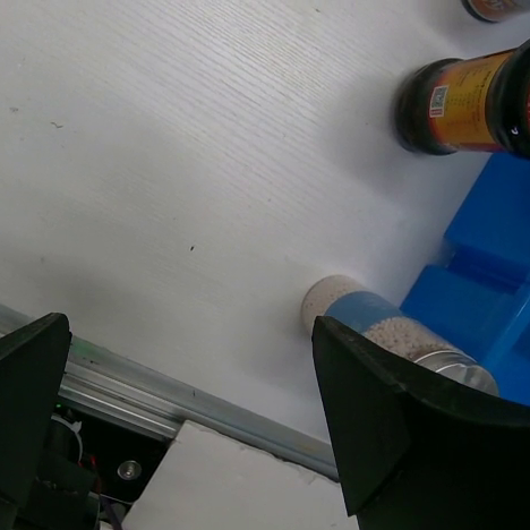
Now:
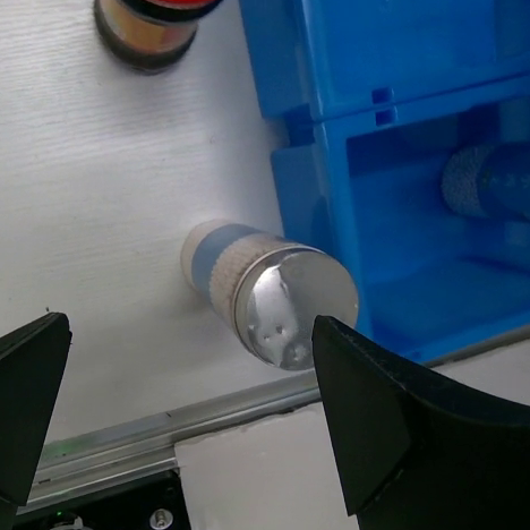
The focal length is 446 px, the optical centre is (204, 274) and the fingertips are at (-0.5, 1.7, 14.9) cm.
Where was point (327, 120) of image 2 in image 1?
out of view
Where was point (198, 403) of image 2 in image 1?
[224, 402]
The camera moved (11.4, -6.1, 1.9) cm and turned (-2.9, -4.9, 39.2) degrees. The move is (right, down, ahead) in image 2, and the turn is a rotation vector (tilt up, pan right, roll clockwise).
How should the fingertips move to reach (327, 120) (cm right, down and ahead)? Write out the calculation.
In image 1: out of view, so can't triangulate
Estimated depth ≈ 22.2 cm
Right of the camera = (x - centre x) · depth / focal length = (327 - 204) · 22.2 / 446 = 6.1 cm
Down from the camera = (y - centre y) · depth / focal length = (120 - 274) · 22.2 / 446 = -7.7 cm
From the fingertips = (right, down, depth) - fingertips = (6.1, -7.7, 22.2) - (-0.5, 1.7, 14.9) = (6.6, -9.4, 7.3) cm
Between the fingers? no
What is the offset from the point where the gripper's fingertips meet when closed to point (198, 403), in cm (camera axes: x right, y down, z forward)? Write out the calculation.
In image 1: (224, 402)
Lens distortion: small
With the camera's turn undone = (224, 402) rotated by (2.9, 4.9, -39.2) degrees = (329, 327)
Shift in x = 329 - 198 = 131 px
Pixels from centre = 329 - 204 = 125 px
Depth = (focal length · move right - pixels from centre · move ahead) / shift = (446 · 11.4 - 125 · 1.9) / 131 = (5084.4 - 237.5) / 131 = 4846.9 / 131 = 37.0 cm
Right of the camera = (x - centre x) · depth / focal length = (198 - 204) · 37.0 / 446 = -0.5 cm
Down from the camera = (y - centre y) · depth / focal length = (403 - 274) · 37.0 / 446 = 10.7 cm
From the fingertips = (right, down, depth) - fingertips = (-0.5, 10.7, 37.0) - (-0.5, 1.7, 14.9) = (0.0, 9.0, 22.1) cm
Between the fingers? no
